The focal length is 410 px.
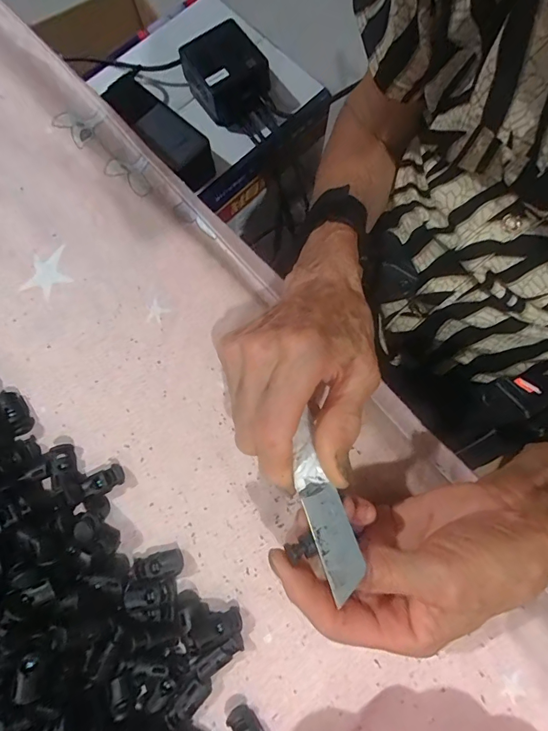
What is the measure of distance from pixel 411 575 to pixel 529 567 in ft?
0.178

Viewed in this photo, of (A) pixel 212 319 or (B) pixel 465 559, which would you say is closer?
(B) pixel 465 559

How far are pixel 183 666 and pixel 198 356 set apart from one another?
0.177m

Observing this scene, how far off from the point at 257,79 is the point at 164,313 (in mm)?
341

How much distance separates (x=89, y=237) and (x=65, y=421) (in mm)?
126

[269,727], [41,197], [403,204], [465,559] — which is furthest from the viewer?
[403,204]

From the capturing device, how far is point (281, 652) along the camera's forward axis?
231mm

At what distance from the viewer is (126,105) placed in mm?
493

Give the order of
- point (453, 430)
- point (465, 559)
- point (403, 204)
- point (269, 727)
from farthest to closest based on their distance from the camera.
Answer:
1. point (453, 430)
2. point (403, 204)
3. point (269, 727)
4. point (465, 559)

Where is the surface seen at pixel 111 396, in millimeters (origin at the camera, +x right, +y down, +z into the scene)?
(-104, 20, 260)

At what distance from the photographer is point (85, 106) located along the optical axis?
0.315 meters

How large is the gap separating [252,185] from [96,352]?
0.342 m

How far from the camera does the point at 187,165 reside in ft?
1.390

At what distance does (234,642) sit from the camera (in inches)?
8.90

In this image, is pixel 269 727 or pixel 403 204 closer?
pixel 269 727

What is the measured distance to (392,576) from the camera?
0.180m

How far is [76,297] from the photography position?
0.272 meters

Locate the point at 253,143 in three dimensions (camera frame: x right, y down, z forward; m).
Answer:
(-0.025, -0.265, 0.486)

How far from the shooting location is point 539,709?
224 mm

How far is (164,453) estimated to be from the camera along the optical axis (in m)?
0.253

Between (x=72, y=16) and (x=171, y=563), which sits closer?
(x=171, y=563)

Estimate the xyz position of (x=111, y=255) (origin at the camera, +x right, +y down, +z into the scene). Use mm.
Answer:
(-112, -75, 278)

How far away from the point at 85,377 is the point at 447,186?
0.987 feet
